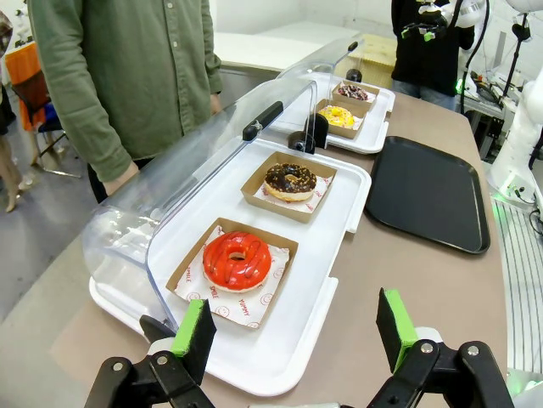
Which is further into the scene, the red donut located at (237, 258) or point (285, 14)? point (285, 14)
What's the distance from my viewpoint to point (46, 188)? 1899 millimeters
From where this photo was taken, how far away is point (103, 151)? 494 millimeters
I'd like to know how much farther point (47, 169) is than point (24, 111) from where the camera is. 657 millimeters
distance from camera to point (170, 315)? 293 millimeters
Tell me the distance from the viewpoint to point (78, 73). 403 millimeters
